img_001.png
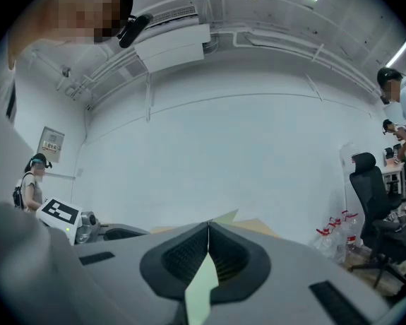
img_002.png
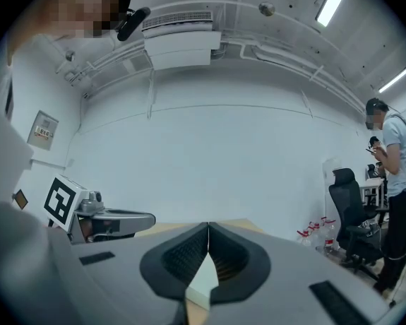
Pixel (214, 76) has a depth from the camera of one hundred forty-seven centimetres.
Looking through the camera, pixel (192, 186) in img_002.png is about one hundred nine centimetres away.
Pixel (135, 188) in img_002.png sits one hundred eleven centimetres from the camera.
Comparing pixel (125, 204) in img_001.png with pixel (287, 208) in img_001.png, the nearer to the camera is pixel (287, 208) in img_001.png.
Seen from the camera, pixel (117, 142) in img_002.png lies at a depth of one hundred twenty-six centimetres.
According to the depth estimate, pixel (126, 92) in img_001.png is one hundred fifty-eight centimetres from the camera.
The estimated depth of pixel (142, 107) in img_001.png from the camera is one hundred thirty-nine centimetres.
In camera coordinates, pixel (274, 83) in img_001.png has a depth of one hundred sixteen centimetres.
